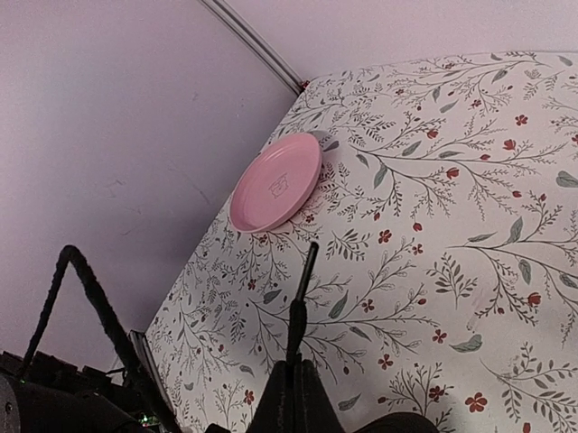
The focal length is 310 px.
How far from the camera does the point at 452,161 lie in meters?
0.313

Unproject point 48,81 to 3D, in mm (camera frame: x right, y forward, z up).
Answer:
(-470, 431, 259)

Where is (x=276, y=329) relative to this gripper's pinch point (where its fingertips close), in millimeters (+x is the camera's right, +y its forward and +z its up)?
(-18, 265, -88)

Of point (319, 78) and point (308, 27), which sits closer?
point (308, 27)

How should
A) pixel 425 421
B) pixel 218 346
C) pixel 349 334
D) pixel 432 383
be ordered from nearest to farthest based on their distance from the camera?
1. pixel 425 421
2. pixel 432 383
3. pixel 349 334
4. pixel 218 346

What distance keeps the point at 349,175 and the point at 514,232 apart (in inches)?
9.39

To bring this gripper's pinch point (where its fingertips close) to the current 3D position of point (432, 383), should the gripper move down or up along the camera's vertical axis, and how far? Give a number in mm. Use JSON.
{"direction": "down", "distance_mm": 87}

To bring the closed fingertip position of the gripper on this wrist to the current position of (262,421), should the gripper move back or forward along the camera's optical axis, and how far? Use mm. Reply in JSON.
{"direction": "back", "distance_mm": 33}

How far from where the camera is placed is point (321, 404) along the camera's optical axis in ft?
0.217

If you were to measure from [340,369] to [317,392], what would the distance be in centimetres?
23.4

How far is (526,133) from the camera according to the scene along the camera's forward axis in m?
0.257

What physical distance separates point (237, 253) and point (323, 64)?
0.445 metres

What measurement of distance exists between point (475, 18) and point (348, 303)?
0.417m

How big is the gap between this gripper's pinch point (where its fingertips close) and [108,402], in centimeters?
17.9

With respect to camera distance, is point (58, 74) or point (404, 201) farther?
point (58, 74)

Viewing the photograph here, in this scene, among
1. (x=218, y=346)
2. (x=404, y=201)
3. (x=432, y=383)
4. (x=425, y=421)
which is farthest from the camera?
(x=218, y=346)

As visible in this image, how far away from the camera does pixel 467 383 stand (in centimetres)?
19.1

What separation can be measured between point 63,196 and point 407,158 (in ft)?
2.035

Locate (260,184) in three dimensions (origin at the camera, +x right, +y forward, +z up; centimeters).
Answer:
(-5.4, 55.6, 5.5)

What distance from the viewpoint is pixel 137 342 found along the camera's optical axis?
60.2cm

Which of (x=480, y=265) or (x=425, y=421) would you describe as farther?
(x=480, y=265)

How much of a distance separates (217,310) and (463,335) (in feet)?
1.175

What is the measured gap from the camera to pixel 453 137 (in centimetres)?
32.7

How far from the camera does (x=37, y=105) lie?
0.430 meters

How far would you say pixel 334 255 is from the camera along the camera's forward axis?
0.361 meters

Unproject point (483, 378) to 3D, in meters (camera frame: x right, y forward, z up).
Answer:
(0.151, 0.184, -0.127)

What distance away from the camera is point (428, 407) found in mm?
200
